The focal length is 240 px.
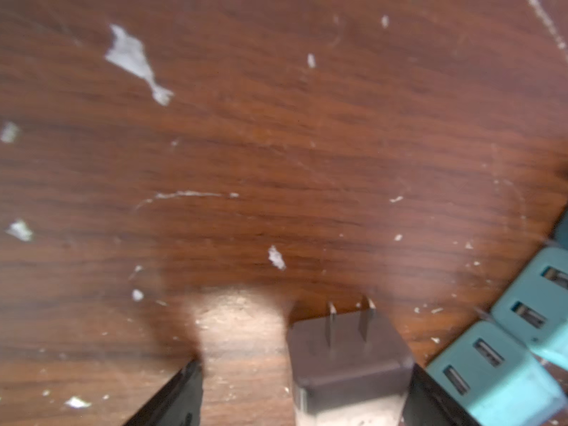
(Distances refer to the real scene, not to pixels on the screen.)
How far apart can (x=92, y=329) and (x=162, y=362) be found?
25 mm

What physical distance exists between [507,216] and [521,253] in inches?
0.87

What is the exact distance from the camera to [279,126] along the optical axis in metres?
0.07

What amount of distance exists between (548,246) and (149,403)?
161mm

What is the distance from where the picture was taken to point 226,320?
88 mm

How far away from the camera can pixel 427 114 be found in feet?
0.25

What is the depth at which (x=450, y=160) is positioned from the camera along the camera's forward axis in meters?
0.08

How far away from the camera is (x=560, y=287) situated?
0.285 feet

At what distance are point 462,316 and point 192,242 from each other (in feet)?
0.41

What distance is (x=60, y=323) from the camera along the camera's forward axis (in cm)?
7.8

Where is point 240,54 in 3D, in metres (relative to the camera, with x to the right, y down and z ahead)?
(-0.011, -0.037, 0.062)

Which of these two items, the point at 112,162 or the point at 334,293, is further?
the point at 334,293

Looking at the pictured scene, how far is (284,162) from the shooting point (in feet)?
0.24

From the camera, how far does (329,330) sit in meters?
0.09

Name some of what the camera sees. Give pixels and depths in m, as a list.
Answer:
- loose beige plug (348,354): 0.078 m

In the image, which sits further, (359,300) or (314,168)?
(359,300)

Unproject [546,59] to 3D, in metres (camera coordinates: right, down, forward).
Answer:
(0.087, -0.048, 0.075)
